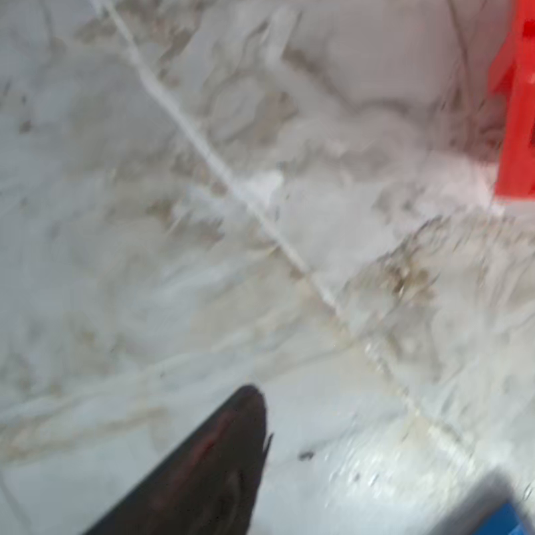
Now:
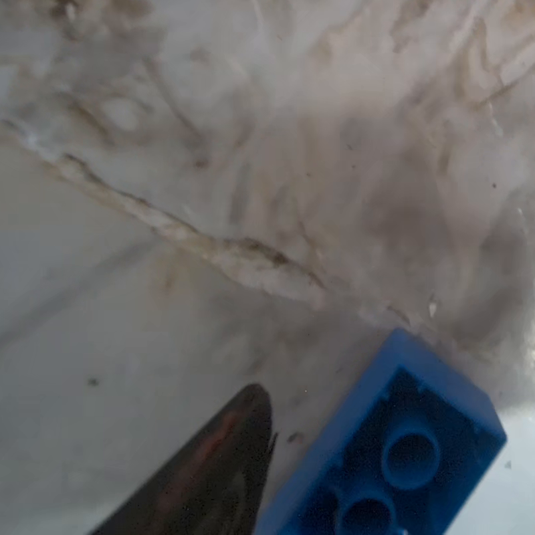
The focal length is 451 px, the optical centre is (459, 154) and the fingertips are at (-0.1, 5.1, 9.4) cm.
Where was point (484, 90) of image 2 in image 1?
out of view
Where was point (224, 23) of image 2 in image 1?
[464, 311]
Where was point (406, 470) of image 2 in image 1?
out of view
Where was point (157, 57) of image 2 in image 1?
[431, 321]
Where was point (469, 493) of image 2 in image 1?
out of view
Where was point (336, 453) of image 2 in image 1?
out of view
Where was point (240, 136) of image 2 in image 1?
[457, 370]
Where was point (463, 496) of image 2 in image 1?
out of view
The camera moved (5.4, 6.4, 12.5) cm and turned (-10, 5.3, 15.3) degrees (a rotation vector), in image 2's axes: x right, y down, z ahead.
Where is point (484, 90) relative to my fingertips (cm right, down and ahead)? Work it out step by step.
Match in image 1: out of view, so can't triangulate
Depth: about 12.3 cm
Right of the camera = (x - centre x) * depth / focal length = (484 - 459) * 12.3 / 451 = 0.7 cm
Down from the camera = (y - centre y) * depth / focal length = (90 - 154) * 12.3 / 451 = -1.7 cm
From the fingertips = (right, down, depth) - fingertips = (0.7, -1.7, 12.3) - (-0.1, 5.1, 9.4) = (0.8, -6.8, 2.9) cm
Would the fingertips close on that exact spot? no
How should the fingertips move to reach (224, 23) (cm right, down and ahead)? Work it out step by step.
Match in image 1: (464, 311)
Lens distortion: small
Corrected for the turn = (464, 311) rotated by (10, -5.3, -15.3) degrees = (453, 227)
Parallax in x = 453 - 224 = 229 px
Pixels from centre = 453 - 459 = -6 px
Depth = (focal length * move right - pixels from centre * move ahead) / parallax = (451 * 5.4 - (-6) * 12.5) / 229 = (2435.4 - (-75)) / 229 = 2510.4 / 229 = 11.0 cm
Right of the camera: about -5.8 cm
Down from the camera: about -3.0 cm
From the fingertips = (right, down, depth) - fingertips = (-5.8, -3.0, 11.0) - (-0.1, 5.1, 9.4) = (-5.7, -8.1, 1.6) cm
Would the fingertips close on that exact spot? no
